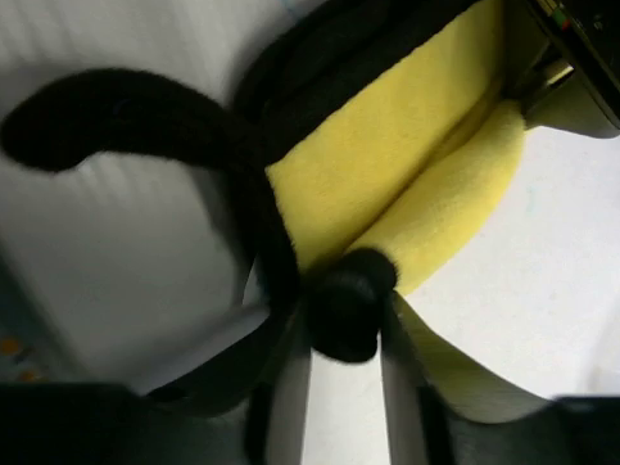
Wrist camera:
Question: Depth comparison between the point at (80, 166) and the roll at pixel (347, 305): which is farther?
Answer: Looks like the roll at pixel (347, 305).

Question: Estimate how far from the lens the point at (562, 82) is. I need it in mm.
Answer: Roughly 139 mm.

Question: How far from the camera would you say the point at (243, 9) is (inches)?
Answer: Close to 4.8 in.

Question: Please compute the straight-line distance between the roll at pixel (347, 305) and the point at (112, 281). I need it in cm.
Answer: ~5.9 cm

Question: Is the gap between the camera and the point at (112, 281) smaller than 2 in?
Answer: No.

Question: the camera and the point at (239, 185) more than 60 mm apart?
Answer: Yes.

